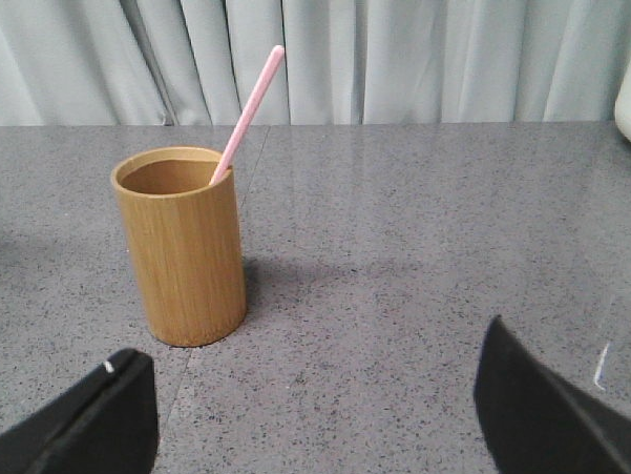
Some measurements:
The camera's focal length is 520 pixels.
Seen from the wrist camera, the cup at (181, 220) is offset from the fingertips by 8.3 cm left.
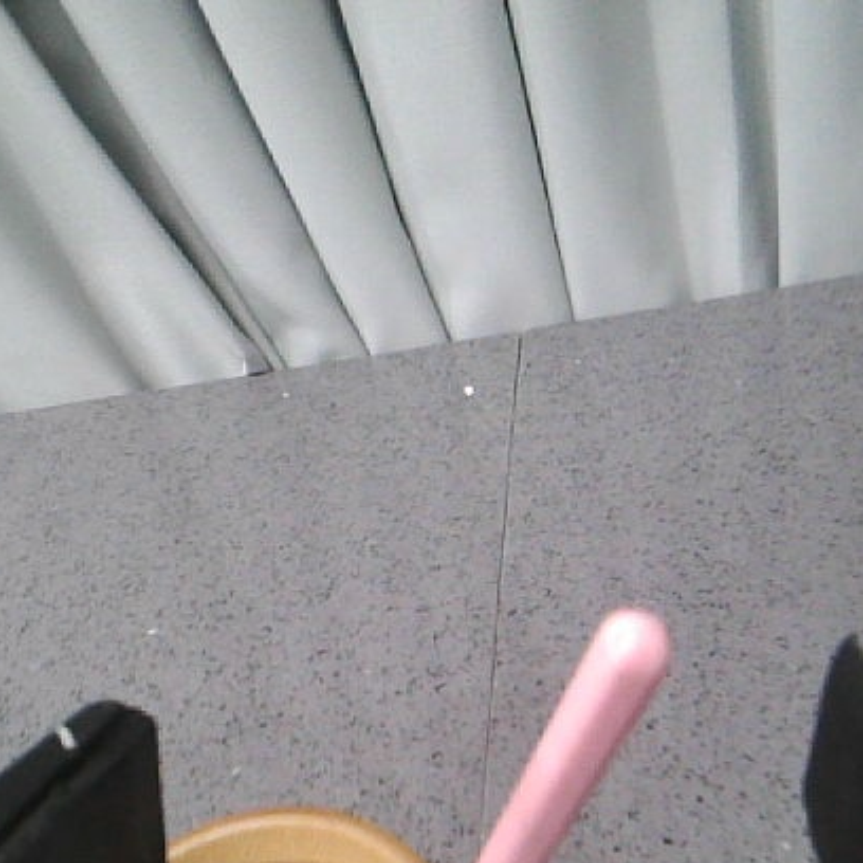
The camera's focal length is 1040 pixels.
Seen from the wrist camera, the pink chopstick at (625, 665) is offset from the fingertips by 1.6 cm right.
